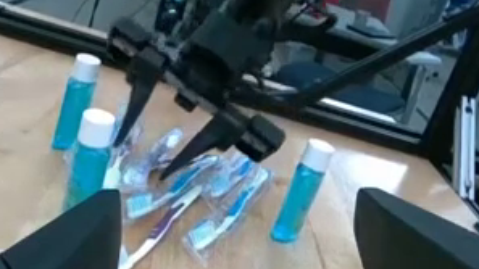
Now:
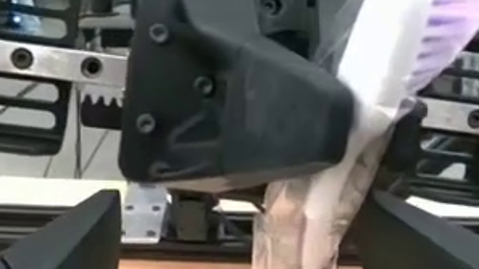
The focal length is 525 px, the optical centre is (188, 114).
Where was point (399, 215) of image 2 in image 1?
on the gripper
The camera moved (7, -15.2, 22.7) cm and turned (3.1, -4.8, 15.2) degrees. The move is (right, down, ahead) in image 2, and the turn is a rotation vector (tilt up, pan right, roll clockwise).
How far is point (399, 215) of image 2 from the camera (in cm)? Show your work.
Same point in image 1: it moves with the camera, so can't triangulate
Estimated depth ≈ 9.0 cm
